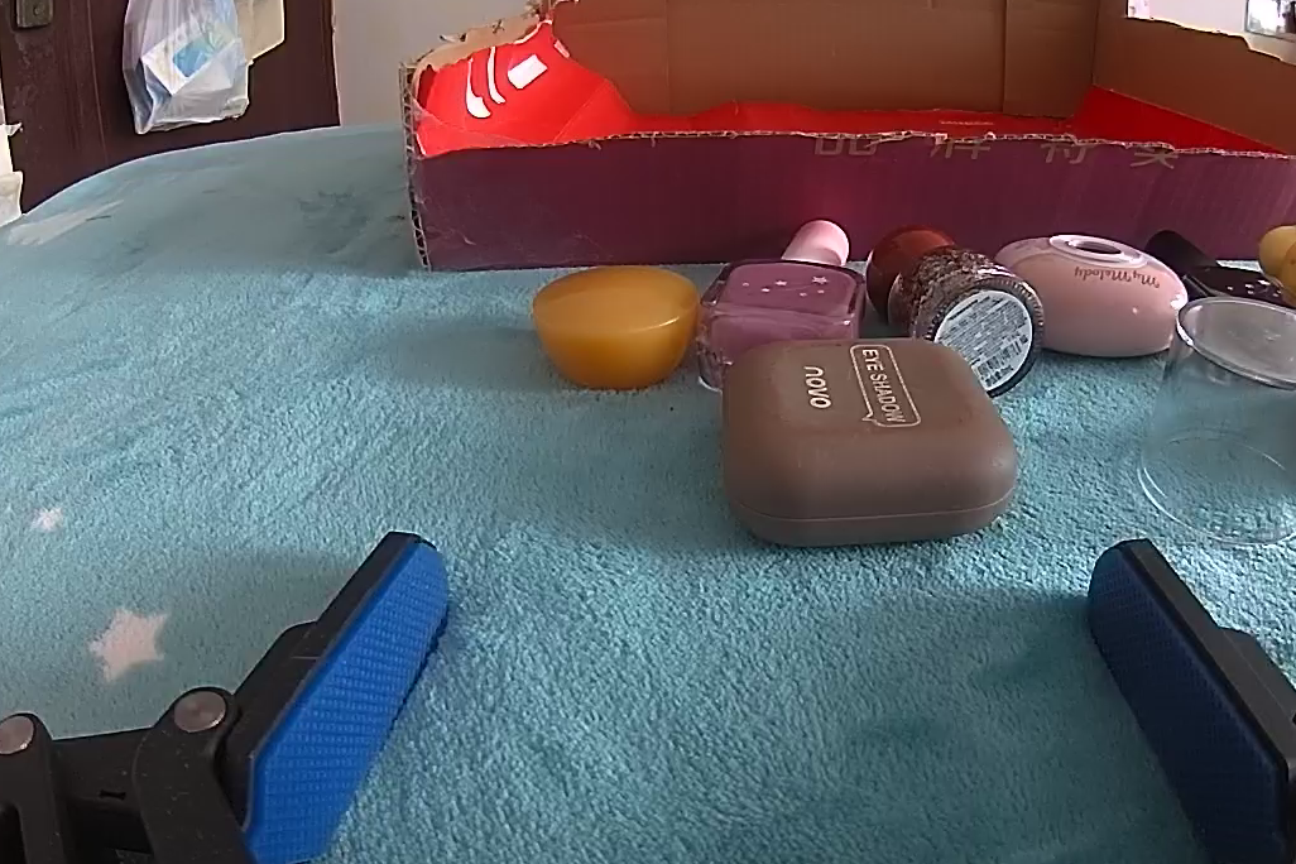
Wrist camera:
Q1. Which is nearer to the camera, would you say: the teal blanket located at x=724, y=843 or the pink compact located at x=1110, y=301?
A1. The teal blanket

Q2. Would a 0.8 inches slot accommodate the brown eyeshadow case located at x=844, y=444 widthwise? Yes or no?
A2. No

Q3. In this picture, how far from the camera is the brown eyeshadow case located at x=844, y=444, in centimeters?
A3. 11.9 centimeters

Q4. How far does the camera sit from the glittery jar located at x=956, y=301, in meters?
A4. 0.159 meters

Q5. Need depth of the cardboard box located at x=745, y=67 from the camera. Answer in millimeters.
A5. 454 millimeters

